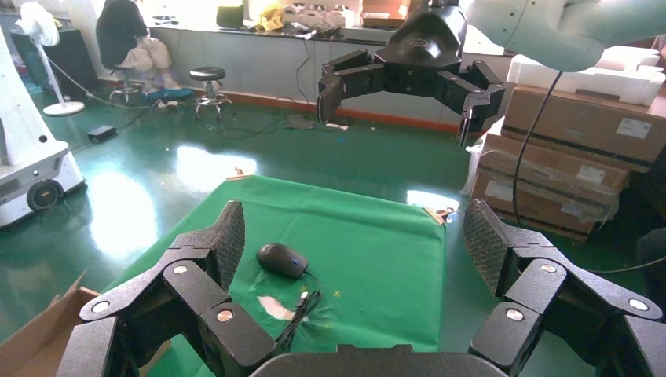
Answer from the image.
point column 181, row 290 or the mouse seen at column 281, row 260 nearer to camera
point column 181, row 290
Estimate the real-world distance between point column 181, row 290 and the mouse seen at column 281, row 260. (in metres) Digits only.
0.58
Relative to the camera, is point column 242, row 320 farther off than point column 367, row 33? Write 1 for yes and 0 for no.
0
What's the distance between point column 29, row 220 and point column 292, row 148, in metres? Digits only.
2.01
How much distance separates the camera from point column 292, row 148, in metres? Digits only.
3.21
Is it the case that point column 29, row 220 lies farther from the camera than point column 268, row 75? Write 1 for yes and 0 for no.
0
Could you estimate how far point column 383, row 344 is from the camera, in metres? Digits only.
0.56
